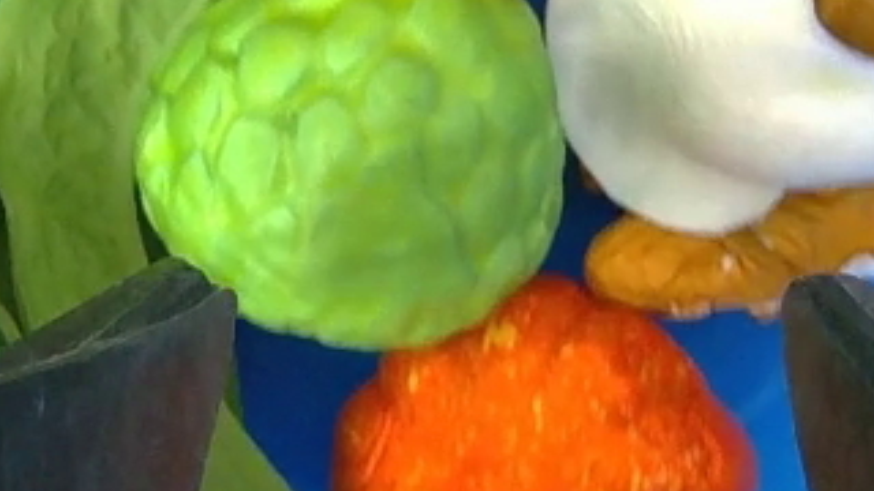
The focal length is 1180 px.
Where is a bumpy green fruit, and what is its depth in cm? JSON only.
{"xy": [348, 145], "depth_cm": 18.1}
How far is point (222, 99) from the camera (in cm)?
18.5
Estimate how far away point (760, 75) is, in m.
0.197
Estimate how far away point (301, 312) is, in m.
0.189
